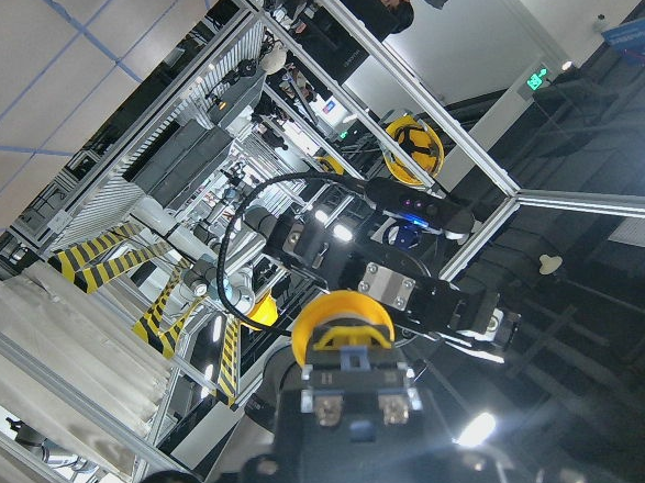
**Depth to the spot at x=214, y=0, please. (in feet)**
~4.0 feet

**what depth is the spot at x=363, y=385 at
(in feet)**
~0.4 feet

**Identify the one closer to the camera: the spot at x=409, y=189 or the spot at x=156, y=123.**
the spot at x=409, y=189

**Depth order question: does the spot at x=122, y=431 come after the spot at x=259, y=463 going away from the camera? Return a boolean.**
true

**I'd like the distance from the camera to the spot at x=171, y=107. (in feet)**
~6.1 feet

